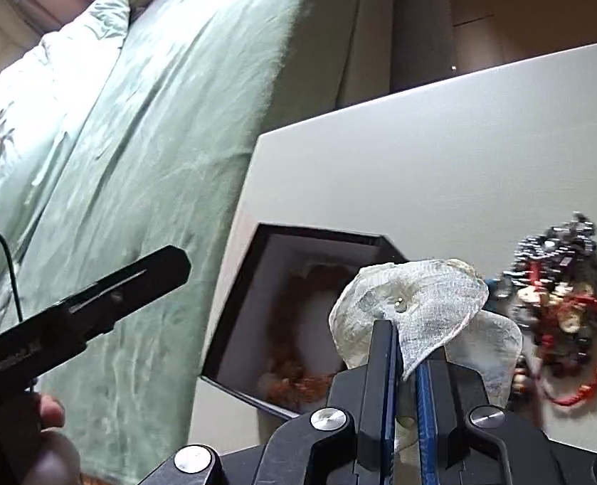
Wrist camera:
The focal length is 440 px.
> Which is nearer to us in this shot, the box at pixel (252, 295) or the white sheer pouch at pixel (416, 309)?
the white sheer pouch
